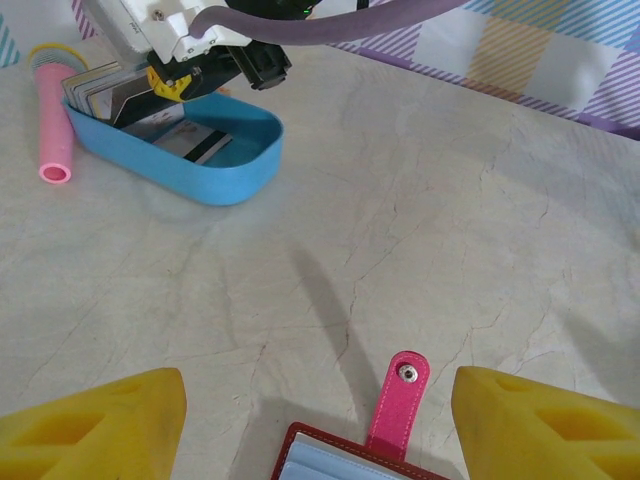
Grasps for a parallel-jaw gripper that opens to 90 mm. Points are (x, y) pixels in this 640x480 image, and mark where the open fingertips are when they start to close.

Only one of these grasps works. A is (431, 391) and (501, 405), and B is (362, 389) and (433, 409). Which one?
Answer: B

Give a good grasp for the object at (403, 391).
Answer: [[361, 373], [438, 412]]

